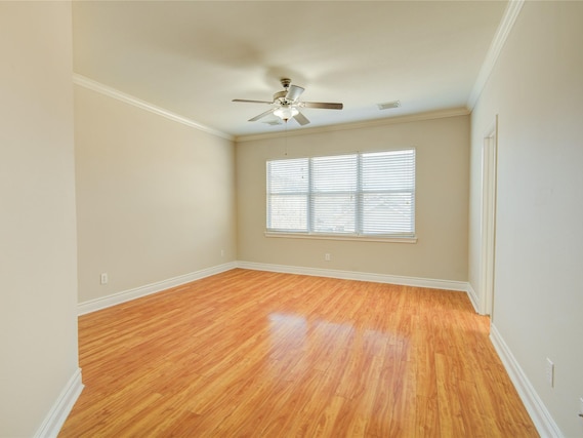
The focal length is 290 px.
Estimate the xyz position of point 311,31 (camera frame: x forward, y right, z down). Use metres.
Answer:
(2.44, 0.17, -1.56)

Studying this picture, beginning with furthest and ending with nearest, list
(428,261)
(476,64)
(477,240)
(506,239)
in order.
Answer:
(428,261)
(477,240)
(476,64)
(506,239)

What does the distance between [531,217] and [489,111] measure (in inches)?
66.8

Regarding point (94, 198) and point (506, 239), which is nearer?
point (506, 239)

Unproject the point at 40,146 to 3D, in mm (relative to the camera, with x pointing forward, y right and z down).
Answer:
(1490, -1329, -385)

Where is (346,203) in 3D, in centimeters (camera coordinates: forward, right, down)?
(525, 97, -27)

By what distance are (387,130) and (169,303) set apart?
13.9 feet

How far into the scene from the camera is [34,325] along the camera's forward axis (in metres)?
1.42

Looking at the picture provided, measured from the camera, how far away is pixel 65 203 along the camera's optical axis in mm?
1751

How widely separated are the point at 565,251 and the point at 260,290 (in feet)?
11.7

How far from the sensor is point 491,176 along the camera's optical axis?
10.7 ft

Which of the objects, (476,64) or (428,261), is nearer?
(476,64)

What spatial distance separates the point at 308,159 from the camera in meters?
5.54

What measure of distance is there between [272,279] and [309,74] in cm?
333

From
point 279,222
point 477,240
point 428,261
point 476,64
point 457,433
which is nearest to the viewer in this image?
point 457,433

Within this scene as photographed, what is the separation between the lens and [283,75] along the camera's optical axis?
3.21m

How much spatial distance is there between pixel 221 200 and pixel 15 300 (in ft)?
14.7

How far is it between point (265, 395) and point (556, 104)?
2376 millimetres

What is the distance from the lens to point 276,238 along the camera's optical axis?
19.2 ft

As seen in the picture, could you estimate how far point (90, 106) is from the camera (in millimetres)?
3301

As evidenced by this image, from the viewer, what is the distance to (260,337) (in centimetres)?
281

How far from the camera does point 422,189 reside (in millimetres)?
4712

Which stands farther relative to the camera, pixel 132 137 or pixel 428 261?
pixel 428 261
